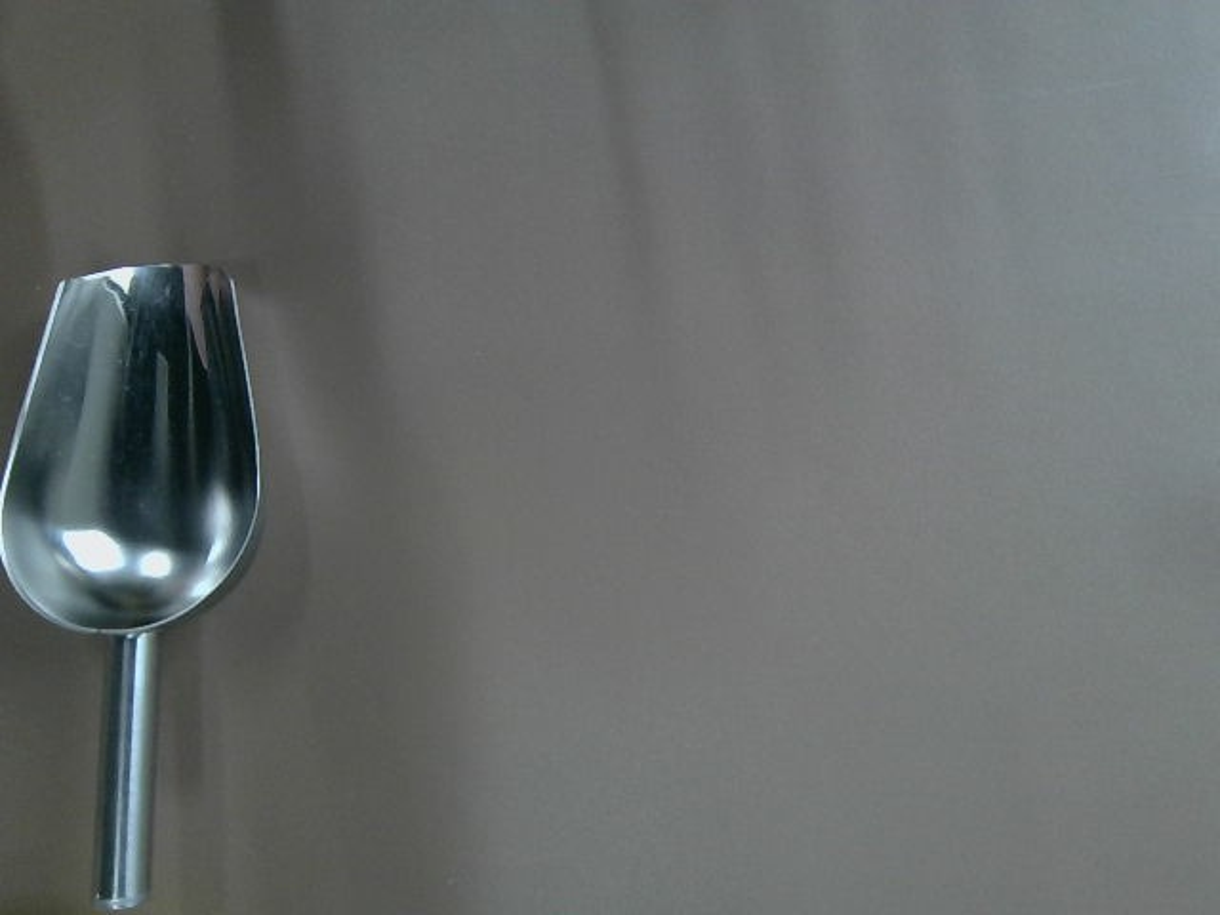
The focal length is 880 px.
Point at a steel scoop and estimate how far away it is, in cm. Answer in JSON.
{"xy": [136, 458], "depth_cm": 33.9}
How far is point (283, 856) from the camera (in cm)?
36.2
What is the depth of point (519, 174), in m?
0.364
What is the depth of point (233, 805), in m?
0.362
